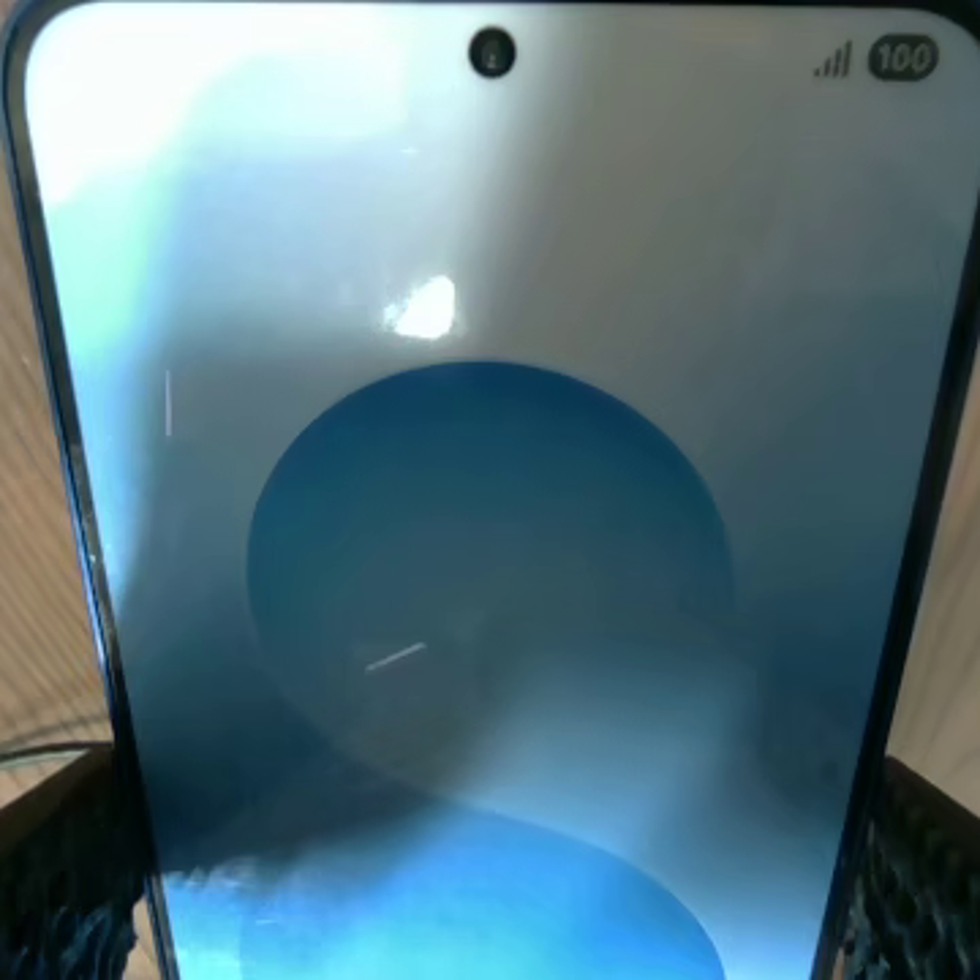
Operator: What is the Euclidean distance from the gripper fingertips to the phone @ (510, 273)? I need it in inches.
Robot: 2.2 inches
